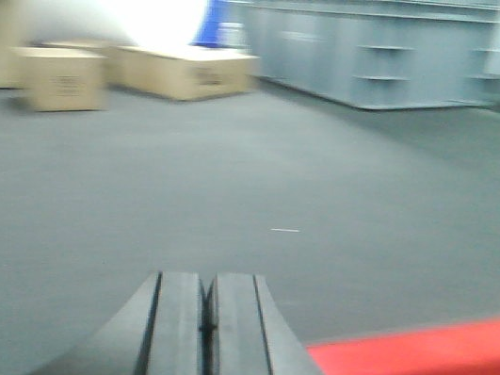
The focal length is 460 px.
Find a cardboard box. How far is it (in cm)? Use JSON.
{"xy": [189, 73], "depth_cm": 94.6}
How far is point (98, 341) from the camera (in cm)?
8.3
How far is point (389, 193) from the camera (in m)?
0.569
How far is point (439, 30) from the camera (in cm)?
85.9
